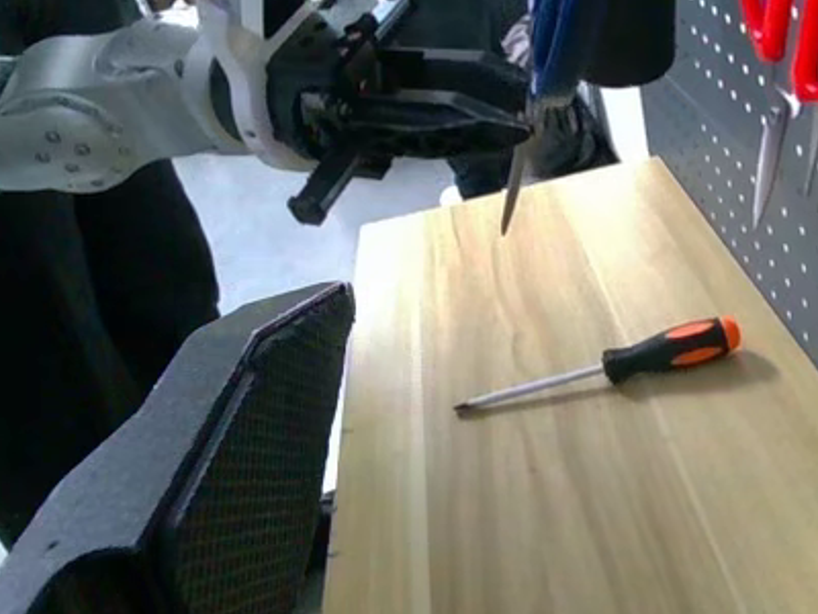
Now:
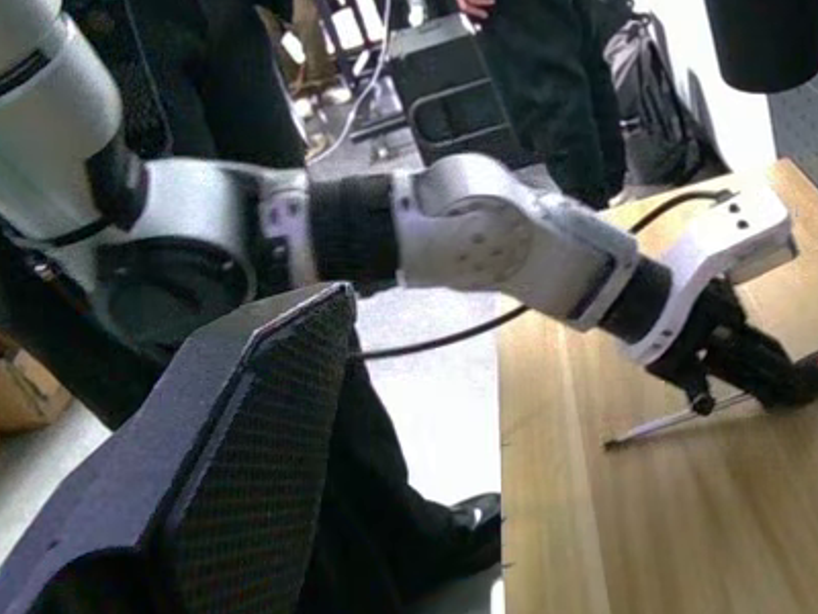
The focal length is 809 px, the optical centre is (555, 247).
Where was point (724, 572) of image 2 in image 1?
[545, 556]
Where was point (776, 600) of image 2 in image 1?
[590, 584]
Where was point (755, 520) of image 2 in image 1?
[580, 507]
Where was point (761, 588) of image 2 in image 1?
[578, 572]
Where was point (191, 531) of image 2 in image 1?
on the gripper
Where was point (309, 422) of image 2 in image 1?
on the gripper
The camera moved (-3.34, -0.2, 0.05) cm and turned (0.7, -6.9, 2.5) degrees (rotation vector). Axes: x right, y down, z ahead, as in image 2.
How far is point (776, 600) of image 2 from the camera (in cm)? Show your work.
Match in image 1: (590, 584)
Lens distortion: small
With the camera's turn undone = (590, 584) rotated by (-0.7, 6.9, -2.5) degrees = (704, 596)
Parallax in x = 704 - 776 = -72 px
Pixels from centre = 704 - 555 = 149 px
Depth = (focal length * move right - pixels from centre * move ahead) / parallax = (809 * (-3.34) - 149 * 0.05) / (-72) = (-2702.06 - 7.45) / (-72) = -2709.51 / (-72) = 37.6 cm
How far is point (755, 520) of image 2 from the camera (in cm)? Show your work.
Match in image 1: (580, 507)
Lens distortion: small
With the camera's turn undone = (580, 507) rotated by (-0.7, 6.9, -2.5) degrees = (690, 518)
Parallax in x = 690 - 755 = -65 px
Pixels from centre = 690 - 555 = 135 px
Depth = (focal length * move right - pixels from centre * move ahead) / parallax = (809 * (-3.34) - 135 * 0.05) / (-65) = (-2702.06 - 6.75) / (-65) = -2708.81 / (-65) = 41.7 cm
